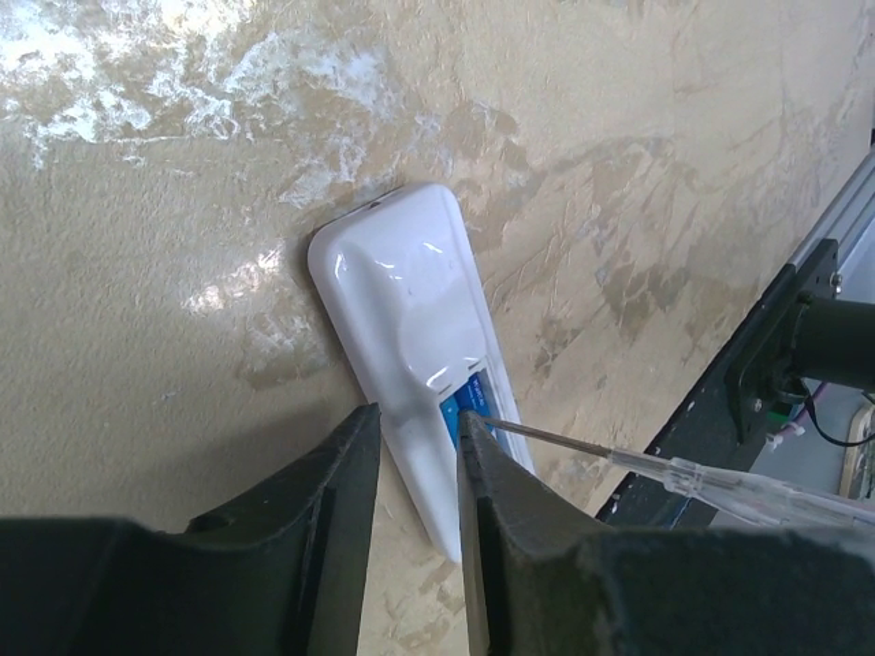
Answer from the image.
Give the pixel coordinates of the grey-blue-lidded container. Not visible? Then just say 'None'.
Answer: None
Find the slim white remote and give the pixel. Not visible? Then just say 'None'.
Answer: (410, 301)
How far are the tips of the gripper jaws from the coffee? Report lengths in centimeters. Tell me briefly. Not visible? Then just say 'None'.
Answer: None
